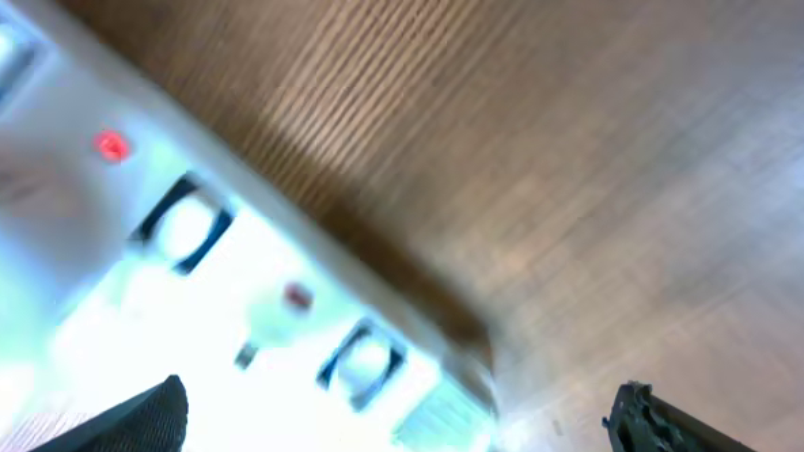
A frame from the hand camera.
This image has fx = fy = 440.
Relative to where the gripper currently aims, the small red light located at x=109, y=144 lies 0.065 metres to the left and 0.050 metres up.
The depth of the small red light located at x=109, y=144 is 0.098 metres.
